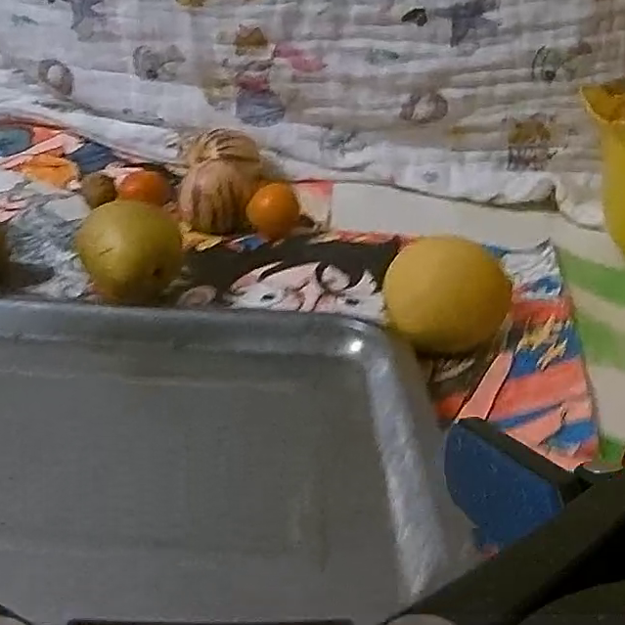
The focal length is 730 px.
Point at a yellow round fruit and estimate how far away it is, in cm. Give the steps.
Position in the image: (447, 290)
Opposite edges: (383, 295), (511, 295)
Span in pixels = 511 − 383 = 128 px
Actual span ≈ 6.2 cm
Distance = focal length × actual span ÷ span in pixels = 730 × 6.2 ÷ 128 = 35.4 cm
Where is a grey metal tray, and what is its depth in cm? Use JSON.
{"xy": [170, 463], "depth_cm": 26.9}
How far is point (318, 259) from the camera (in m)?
0.439
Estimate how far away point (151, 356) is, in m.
0.340
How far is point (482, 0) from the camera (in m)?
0.484
